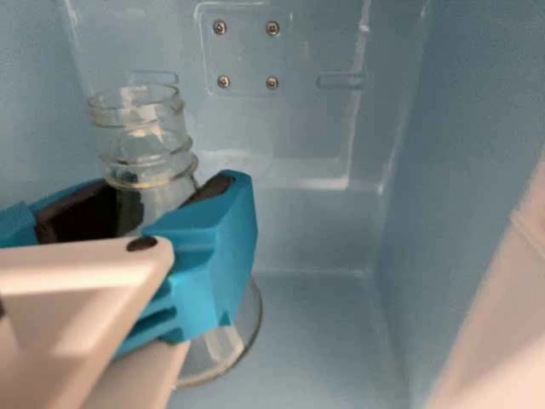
Give the depth of the surface at [306, 150] relative to the camera. Use cm. Just the number. Answer: 21.6
What is the depth value of the surface at [282, 73]? Use cm. Just the number. Answer: 19.7
What is the distance between the camera and the surface at [365, 138]? Use cm. Just the number. Answer: 20.9
Nearer to camera: the surface at [409, 63], or the surface at [328, 185]? Answer: surface at [409, 63]
Tell me how far into the scene the surface at [398, 123] sits, measured from the camera. Use cm. Just the number. Answer: 20.3
How far is the surface at [361, 204] from me, looking through this camera? Use cm. Just the number. Answer: 22.4
